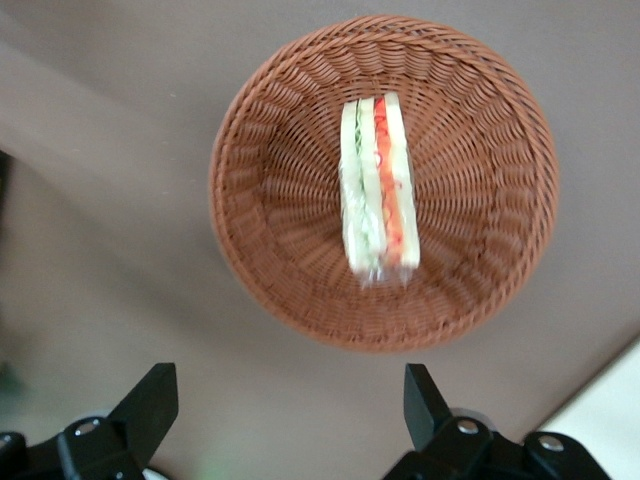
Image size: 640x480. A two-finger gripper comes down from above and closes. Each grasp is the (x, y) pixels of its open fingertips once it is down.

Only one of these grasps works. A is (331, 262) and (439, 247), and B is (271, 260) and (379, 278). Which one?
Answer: A

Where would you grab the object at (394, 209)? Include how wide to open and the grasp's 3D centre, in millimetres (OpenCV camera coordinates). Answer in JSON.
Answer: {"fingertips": [[340, 228], [424, 221]], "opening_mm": 63, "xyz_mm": [44, -15, 293]}

